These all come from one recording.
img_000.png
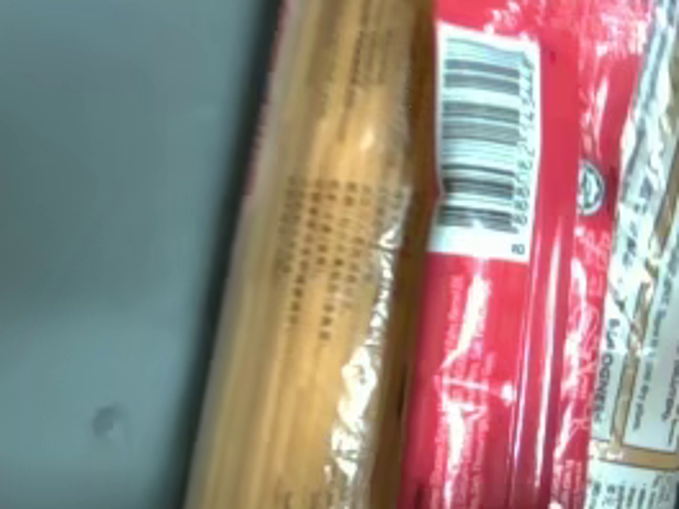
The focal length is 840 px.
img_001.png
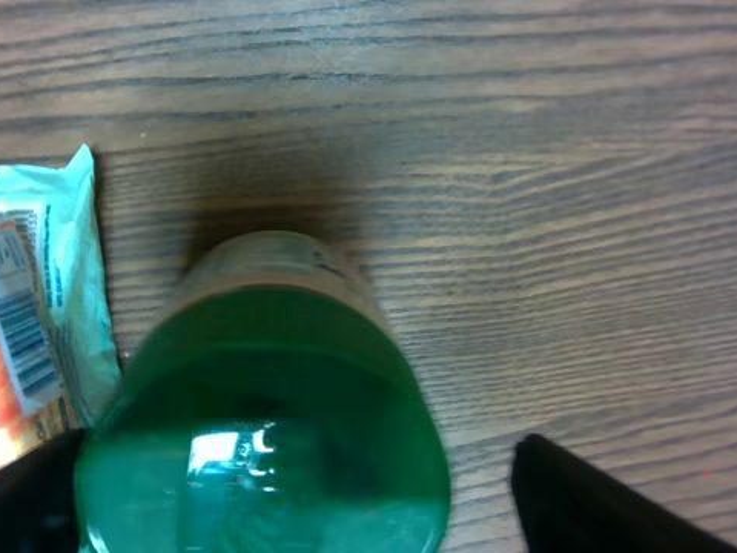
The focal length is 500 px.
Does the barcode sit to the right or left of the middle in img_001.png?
Left
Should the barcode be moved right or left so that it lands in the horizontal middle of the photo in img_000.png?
Left
